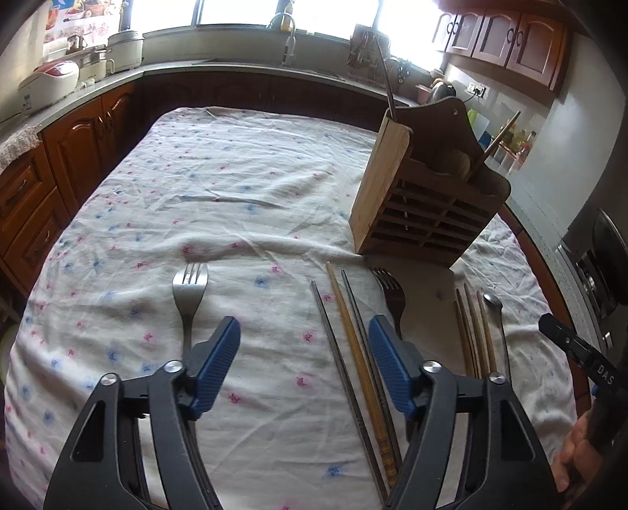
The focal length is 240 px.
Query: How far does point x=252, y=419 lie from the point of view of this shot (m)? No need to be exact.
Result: It's 0.13 m away.
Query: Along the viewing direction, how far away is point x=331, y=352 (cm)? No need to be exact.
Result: It's about 18 cm away.
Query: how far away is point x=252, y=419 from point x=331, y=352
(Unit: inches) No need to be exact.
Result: Somewhere around 3 in.
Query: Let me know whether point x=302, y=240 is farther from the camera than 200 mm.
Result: Yes.
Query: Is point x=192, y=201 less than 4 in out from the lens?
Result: No.
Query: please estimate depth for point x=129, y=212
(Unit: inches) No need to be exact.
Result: Around 9 in.
